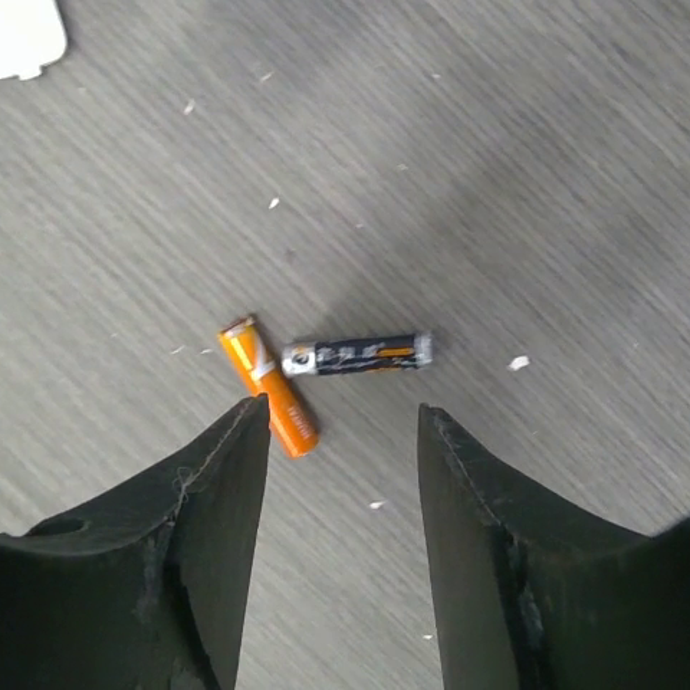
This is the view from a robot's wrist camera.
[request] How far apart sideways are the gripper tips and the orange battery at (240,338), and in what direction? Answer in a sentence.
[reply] The left/right gap between the gripper fingers and the orange battery at (240,338) measures 2.9 cm left.
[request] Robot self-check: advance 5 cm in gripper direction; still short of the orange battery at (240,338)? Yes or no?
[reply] No
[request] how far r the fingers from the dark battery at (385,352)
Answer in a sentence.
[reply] The gap between the jaw tips and the dark battery at (385,352) is about 3.0 cm.
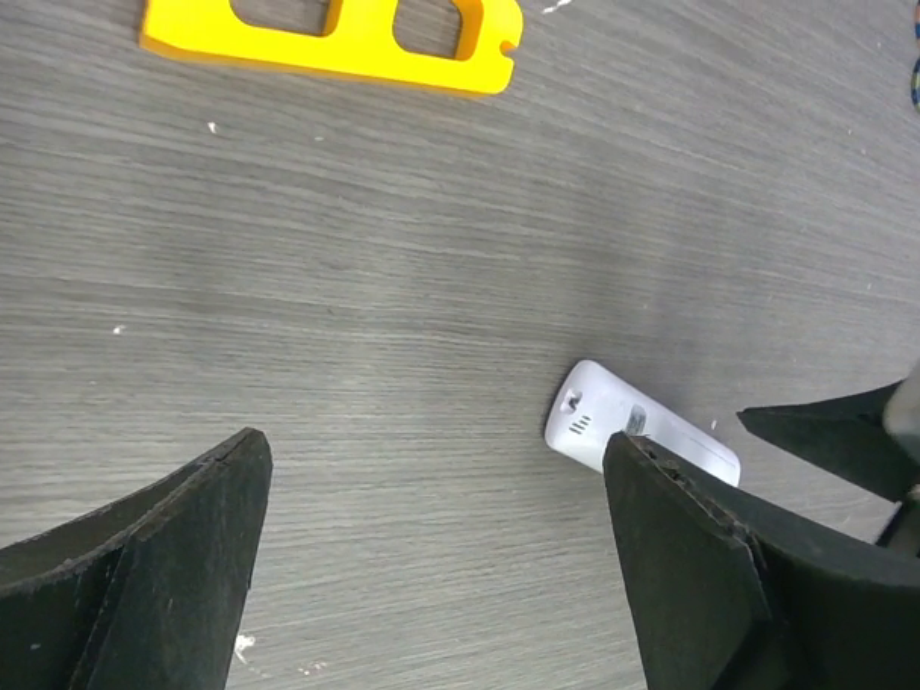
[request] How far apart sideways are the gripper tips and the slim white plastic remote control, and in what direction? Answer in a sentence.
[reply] The left/right gap between the gripper fingers and the slim white plastic remote control measures 7.1 cm right.
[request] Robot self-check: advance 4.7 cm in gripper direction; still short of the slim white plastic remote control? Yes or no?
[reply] Yes
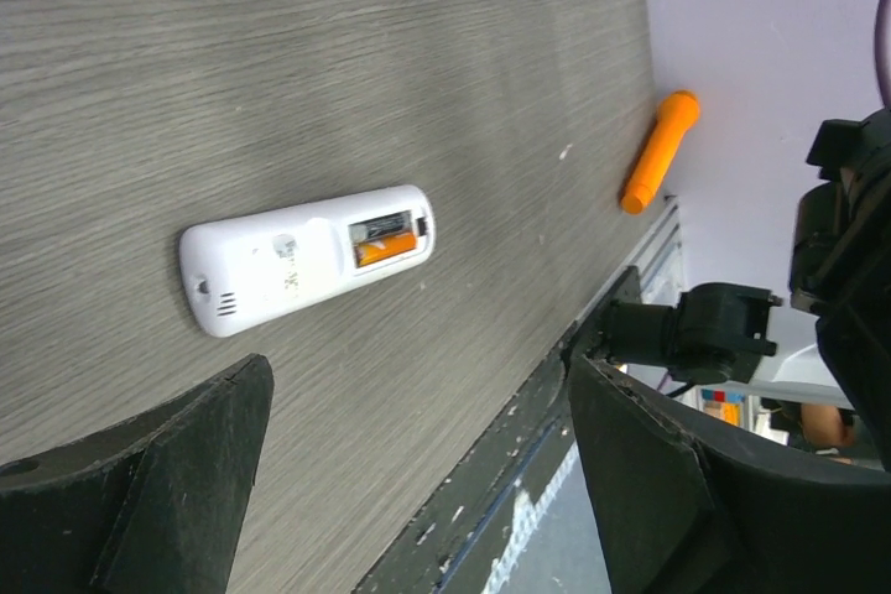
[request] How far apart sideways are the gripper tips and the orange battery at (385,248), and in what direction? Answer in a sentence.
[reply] The left/right gap between the gripper fingers and the orange battery at (385,248) measures 2.3 cm left.
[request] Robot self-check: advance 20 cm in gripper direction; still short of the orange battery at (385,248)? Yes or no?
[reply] No
